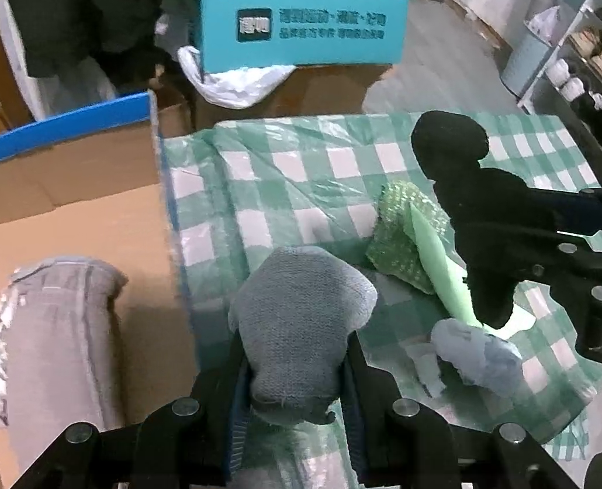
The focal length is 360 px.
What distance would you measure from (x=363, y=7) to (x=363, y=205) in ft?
1.168

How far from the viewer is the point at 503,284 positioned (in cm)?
13.3

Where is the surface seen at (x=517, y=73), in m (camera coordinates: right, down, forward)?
(0.859, -0.671, 1.110)

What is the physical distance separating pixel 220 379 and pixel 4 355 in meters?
0.237

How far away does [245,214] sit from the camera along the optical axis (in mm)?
305

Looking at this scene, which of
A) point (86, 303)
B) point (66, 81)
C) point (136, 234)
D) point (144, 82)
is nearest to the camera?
point (86, 303)

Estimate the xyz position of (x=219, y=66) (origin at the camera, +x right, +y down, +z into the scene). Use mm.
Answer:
(-117, -259, 465)

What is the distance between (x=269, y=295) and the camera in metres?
0.103

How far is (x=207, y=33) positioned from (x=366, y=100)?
0.649 meters

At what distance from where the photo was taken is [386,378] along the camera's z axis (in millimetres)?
89

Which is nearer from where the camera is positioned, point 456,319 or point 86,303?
point 86,303

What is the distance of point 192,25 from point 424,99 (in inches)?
31.80

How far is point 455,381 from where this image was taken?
28.2 cm

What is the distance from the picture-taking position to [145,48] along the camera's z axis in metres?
0.709

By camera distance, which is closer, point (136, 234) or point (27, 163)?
point (27, 163)

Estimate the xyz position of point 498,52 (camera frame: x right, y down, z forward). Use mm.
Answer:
(951, -913, 1345)

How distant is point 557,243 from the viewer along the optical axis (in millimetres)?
100

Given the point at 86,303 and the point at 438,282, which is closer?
the point at 86,303

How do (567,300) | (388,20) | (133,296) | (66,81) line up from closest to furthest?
(567,300)
(133,296)
(388,20)
(66,81)

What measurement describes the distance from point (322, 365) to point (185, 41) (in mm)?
588

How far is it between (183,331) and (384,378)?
0.214 meters

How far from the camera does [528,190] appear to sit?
13.8cm

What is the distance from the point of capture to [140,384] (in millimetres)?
242
